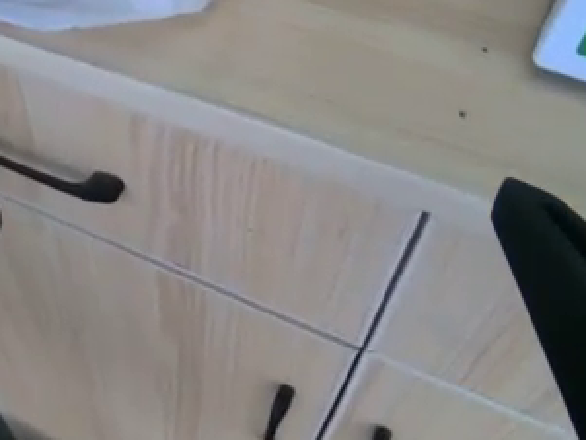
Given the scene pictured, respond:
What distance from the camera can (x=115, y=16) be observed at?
11.20 inches

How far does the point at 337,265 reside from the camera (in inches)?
13.55

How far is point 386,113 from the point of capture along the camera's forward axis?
0.305 m

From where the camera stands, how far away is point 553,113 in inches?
12.53

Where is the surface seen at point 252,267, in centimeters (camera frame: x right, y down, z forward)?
(-2.5, 2.8, 37.4)

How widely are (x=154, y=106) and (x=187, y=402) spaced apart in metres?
0.362

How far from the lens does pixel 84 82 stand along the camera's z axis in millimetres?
295

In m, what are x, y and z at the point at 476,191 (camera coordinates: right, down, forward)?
(0.076, -0.012, 0.286)

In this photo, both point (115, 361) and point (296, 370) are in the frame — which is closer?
point (296, 370)

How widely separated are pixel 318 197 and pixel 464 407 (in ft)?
0.614

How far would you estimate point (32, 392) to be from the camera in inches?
30.29

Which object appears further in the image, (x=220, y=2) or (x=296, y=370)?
(x=296, y=370)

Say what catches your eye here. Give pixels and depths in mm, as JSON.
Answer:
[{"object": "drawer handle", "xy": [32, 162], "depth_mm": 370}]

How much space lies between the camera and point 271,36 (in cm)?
32.6

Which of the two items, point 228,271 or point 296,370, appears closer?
point 228,271

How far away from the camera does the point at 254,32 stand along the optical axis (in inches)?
12.79

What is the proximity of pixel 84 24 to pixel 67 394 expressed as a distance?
54.2 cm

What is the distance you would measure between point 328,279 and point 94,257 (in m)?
0.175
